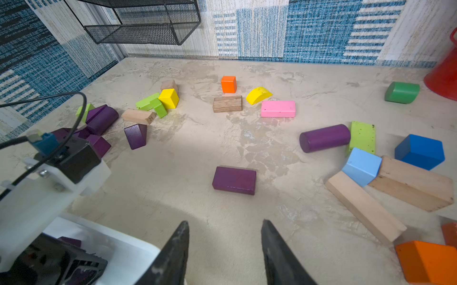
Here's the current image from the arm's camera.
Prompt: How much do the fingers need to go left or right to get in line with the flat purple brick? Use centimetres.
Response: 1.0cm right

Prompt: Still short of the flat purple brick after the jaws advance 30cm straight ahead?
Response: no

